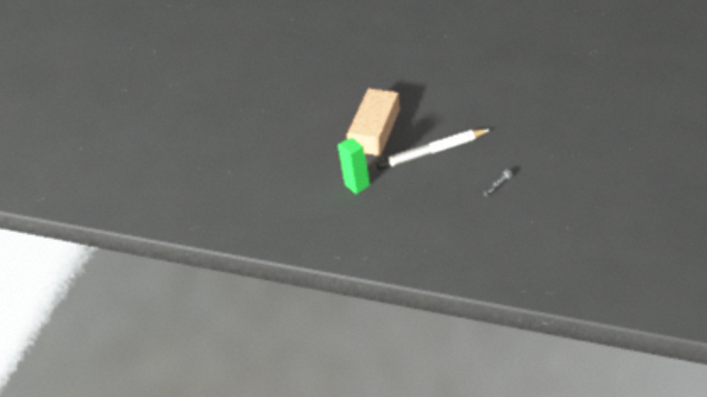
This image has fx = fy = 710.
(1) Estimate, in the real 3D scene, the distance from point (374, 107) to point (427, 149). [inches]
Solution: Roughly 2.8 in
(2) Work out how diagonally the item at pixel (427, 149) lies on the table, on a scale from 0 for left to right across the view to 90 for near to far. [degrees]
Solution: Roughly 19°
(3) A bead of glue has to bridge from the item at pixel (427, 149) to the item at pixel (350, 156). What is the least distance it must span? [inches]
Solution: Roughly 0.7 in
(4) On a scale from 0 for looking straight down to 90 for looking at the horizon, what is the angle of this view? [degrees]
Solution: Roughly 43°
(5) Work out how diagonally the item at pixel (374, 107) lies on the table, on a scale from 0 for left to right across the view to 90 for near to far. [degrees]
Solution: Roughly 72°
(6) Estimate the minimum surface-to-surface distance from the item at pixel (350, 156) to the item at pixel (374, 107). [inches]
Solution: Roughly 1.2 in
